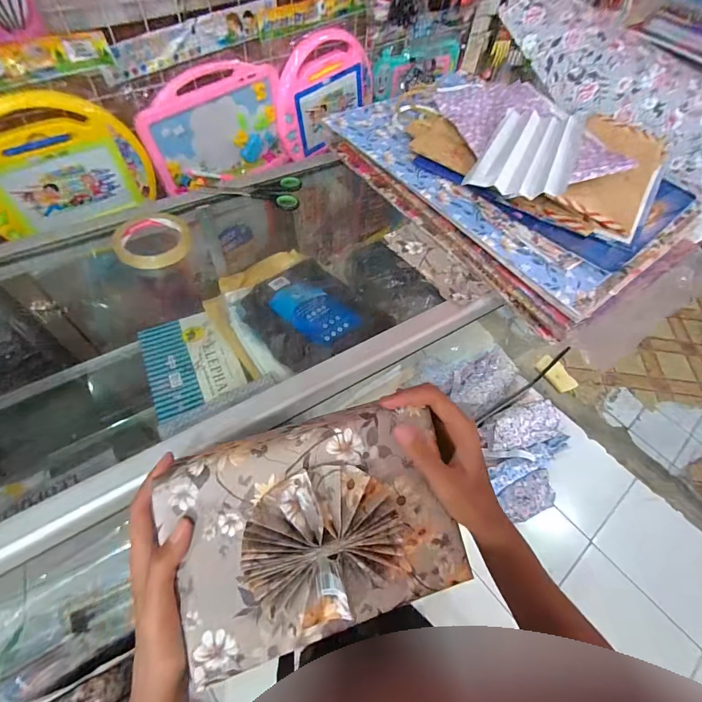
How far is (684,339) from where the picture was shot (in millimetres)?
1794

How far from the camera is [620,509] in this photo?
140.4 cm

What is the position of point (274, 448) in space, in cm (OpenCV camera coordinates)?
(-5.6, 7.1, 27.2)

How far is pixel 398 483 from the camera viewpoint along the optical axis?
0.290 meters

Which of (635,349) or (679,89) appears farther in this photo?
(635,349)

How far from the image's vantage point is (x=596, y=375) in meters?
1.669

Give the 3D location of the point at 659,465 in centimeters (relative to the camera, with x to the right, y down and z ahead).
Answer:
(123.6, 45.8, 149.1)

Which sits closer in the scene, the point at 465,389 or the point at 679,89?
the point at 679,89

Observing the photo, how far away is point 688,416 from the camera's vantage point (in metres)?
1.597

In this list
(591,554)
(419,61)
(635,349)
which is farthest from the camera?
(635,349)

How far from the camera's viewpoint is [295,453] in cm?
27.3

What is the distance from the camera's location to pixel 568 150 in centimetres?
52.4

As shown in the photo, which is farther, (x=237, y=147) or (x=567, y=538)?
(x=567, y=538)

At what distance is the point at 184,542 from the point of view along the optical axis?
0.251m

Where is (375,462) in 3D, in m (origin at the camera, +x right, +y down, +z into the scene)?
(0.019, 0.086, 0.286)

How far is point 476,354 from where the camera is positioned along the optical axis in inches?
60.70

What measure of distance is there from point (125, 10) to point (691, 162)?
0.913m

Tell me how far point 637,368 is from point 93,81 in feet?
6.817

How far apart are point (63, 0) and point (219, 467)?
69.4cm

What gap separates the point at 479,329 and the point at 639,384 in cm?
75.0

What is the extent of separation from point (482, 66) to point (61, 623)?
6.617 feet

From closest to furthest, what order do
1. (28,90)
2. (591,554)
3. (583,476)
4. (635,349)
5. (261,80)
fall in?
(28,90) → (261,80) → (591,554) → (583,476) → (635,349)

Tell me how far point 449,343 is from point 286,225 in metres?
0.850
